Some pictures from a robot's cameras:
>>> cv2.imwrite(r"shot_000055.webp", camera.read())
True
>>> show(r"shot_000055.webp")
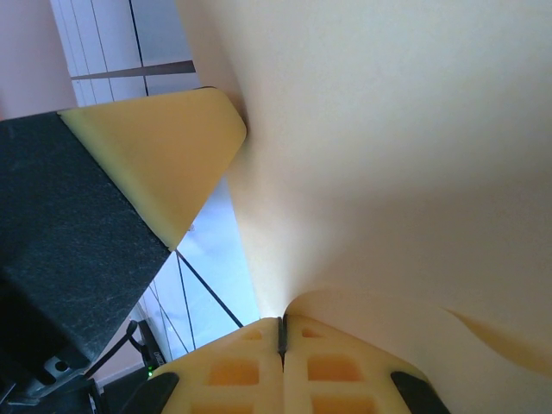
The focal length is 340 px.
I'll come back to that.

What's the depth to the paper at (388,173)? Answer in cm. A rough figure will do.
6 cm
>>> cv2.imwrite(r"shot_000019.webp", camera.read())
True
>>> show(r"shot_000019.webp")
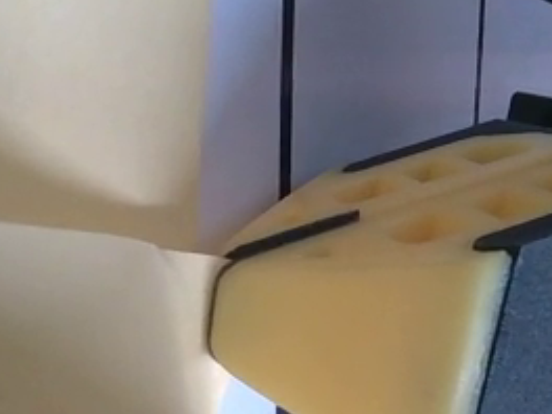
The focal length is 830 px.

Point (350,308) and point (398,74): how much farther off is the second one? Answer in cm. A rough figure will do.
8 cm
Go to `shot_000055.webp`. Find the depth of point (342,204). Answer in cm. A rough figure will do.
7 cm
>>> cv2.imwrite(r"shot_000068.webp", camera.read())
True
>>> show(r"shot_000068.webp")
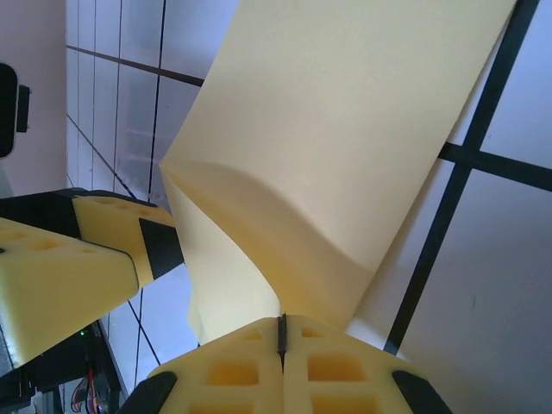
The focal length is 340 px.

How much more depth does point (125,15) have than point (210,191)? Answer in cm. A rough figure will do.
13 cm
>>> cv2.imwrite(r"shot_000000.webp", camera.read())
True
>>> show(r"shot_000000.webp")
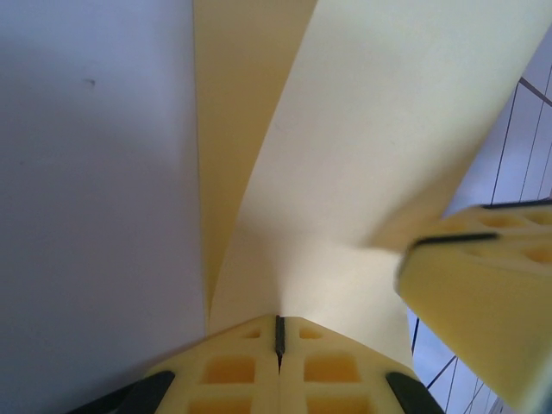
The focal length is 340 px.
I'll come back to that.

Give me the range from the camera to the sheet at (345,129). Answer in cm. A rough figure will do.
9 cm
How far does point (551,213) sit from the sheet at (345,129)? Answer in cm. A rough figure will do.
7 cm
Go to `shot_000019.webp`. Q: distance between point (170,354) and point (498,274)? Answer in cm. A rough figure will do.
5 cm
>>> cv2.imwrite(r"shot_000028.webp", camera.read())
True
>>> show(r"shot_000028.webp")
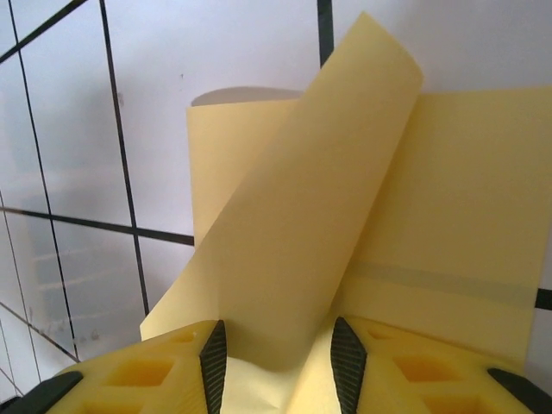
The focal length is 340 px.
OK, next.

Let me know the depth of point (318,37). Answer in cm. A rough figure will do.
8 cm
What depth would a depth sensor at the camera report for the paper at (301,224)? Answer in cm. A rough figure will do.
8 cm
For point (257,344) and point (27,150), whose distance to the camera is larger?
point (27,150)
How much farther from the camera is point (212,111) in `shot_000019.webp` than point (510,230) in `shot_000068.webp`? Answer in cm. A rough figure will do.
6 cm
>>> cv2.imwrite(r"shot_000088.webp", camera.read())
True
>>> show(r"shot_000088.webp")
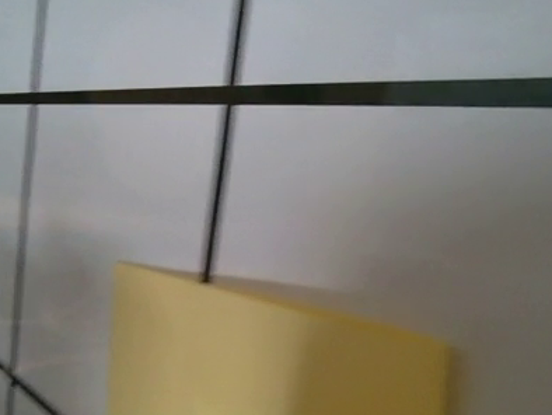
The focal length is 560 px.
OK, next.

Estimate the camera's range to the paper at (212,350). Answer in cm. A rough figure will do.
12 cm
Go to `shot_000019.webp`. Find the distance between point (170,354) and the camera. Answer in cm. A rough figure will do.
13 cm
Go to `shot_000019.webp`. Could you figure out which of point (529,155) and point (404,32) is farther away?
point (404,32)
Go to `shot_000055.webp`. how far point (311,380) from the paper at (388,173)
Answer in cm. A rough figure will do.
4 cm
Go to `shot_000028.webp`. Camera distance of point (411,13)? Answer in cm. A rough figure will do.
7 cm
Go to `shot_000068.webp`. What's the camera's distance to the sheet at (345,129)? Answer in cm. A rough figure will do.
10 cm
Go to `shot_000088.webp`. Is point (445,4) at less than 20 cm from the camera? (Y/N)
Y
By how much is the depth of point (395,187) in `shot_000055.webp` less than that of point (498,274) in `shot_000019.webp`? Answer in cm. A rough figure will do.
4 cm
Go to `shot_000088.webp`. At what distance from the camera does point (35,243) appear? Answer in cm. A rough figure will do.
18 cm
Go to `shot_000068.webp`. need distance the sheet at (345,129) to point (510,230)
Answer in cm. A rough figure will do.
5 cm
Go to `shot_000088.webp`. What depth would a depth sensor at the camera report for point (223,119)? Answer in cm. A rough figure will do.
12 cm
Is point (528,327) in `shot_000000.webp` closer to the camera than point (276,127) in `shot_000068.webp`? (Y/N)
Y
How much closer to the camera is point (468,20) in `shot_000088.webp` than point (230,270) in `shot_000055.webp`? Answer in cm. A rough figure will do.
5 cm
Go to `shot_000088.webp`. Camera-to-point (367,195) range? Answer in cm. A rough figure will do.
10 cm
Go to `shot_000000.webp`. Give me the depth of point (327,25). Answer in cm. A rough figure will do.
8 cm
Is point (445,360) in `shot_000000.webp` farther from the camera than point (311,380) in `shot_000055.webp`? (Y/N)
Y
